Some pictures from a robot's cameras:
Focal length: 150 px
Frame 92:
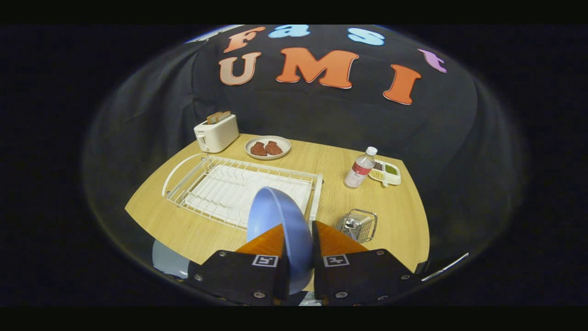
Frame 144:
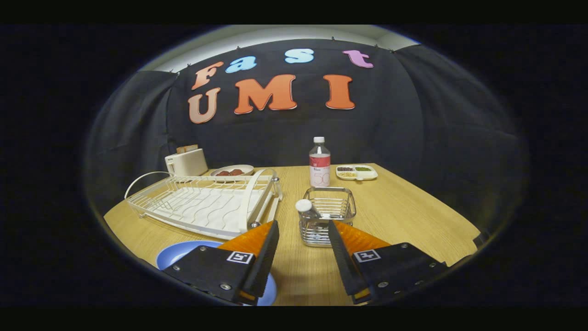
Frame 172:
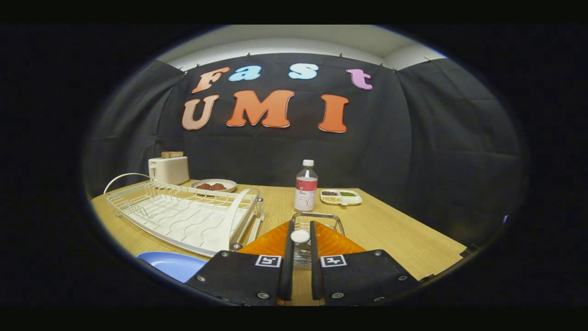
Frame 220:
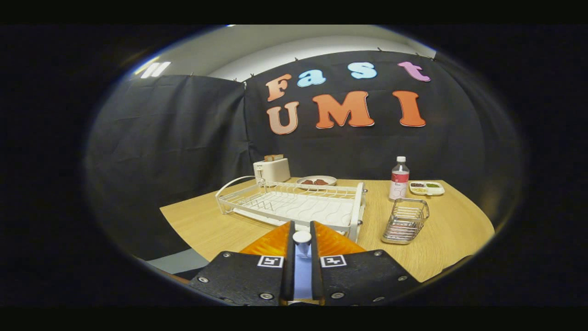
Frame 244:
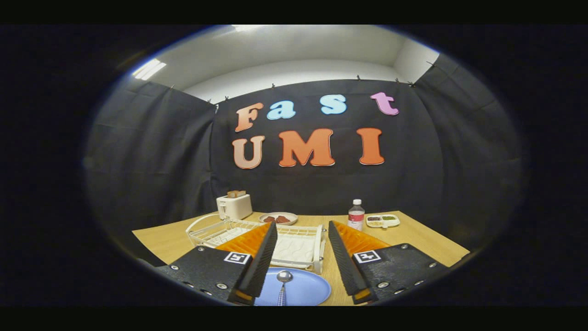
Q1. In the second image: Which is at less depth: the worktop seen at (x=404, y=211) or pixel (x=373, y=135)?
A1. The worktop seen at (x=404, y=211).

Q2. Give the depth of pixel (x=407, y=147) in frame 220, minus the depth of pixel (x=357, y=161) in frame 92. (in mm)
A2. 234 mm.

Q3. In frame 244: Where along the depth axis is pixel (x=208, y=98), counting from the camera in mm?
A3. 1390 mm.

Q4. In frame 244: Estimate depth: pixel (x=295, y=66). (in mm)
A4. 1192 mm.

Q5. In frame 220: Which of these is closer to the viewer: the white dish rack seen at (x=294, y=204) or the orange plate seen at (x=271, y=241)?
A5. The orange plate.

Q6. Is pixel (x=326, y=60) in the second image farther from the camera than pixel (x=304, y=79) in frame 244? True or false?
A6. False.

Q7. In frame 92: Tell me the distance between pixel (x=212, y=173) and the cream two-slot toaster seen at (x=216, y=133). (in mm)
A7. 184 mm.

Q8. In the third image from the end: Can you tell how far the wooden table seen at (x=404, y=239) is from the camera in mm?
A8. 268 mm.

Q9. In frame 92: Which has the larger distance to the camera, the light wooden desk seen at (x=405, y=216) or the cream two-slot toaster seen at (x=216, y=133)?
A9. The cream two-slot toaster.

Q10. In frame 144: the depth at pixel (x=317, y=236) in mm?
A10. 217 mm.

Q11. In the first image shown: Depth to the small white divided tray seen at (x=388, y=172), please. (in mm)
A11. 574 mm.

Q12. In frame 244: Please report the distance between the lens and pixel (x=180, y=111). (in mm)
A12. 898 mm.

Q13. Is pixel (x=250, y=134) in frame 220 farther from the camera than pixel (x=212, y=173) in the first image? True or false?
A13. True.

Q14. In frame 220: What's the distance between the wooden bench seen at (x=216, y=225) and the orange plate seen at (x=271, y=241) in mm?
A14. 370 mm.

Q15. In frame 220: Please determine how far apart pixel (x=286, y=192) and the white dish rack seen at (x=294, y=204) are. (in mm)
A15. 137 mm.

